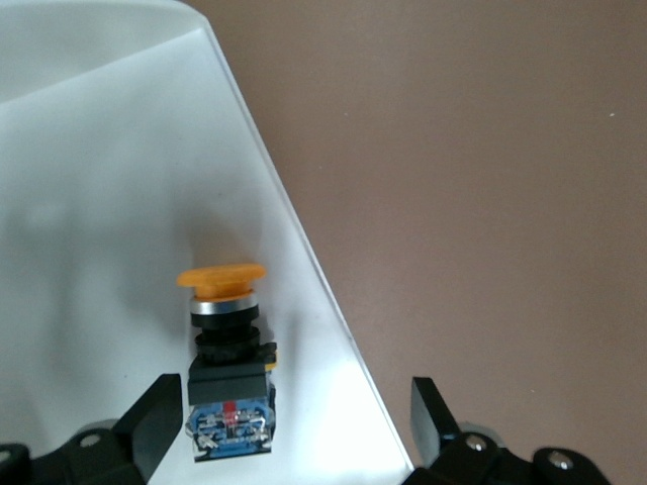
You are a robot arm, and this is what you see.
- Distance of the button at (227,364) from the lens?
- 6.7 in.
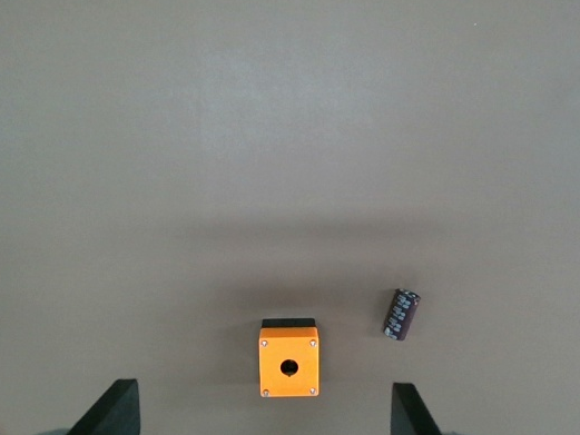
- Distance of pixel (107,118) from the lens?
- 20.9 in.
